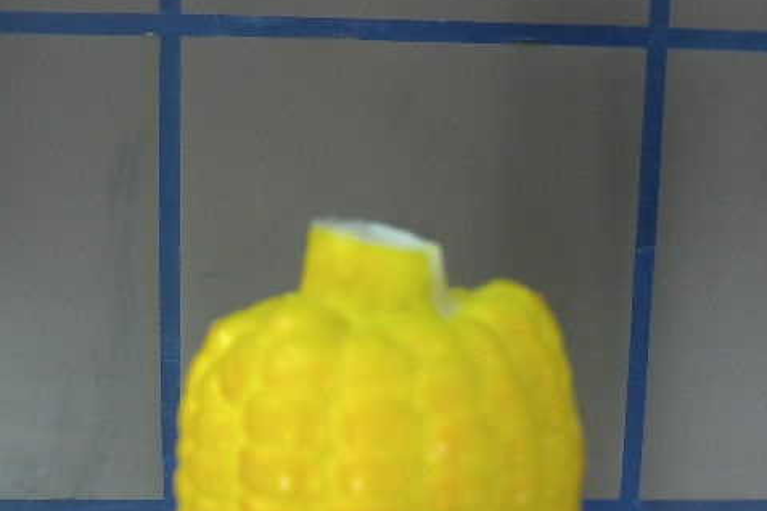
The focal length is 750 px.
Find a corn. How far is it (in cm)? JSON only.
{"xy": [378, 474], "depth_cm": 10.1}
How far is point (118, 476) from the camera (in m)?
0.375
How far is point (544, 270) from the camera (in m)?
0.369
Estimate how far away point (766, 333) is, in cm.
37.8
